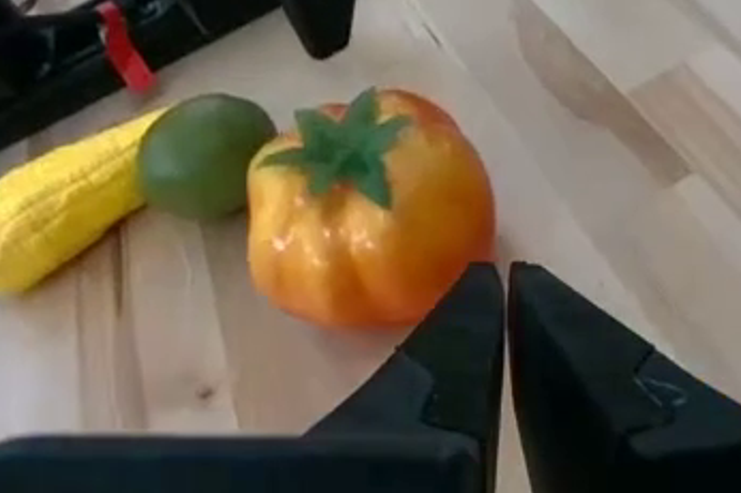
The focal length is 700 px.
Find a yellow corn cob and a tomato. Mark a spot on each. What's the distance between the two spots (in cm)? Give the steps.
Yellow corn cob: pixel (46, 208), depth ≈ 28.2 cm
Tomato: pixel (371, 185), depth ≈ 19.6 cm
Offset in the image plane ≈ 14.2 cm
Depth offset = 28.2 − 19.6 = 8.6 cm
Total distance = √(offset in the image plane² + depth offset²) = √(14.2² + 8.6²) = 16.6 cm
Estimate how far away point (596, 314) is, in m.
0.086
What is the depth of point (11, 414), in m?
0.261
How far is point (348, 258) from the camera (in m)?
0.197
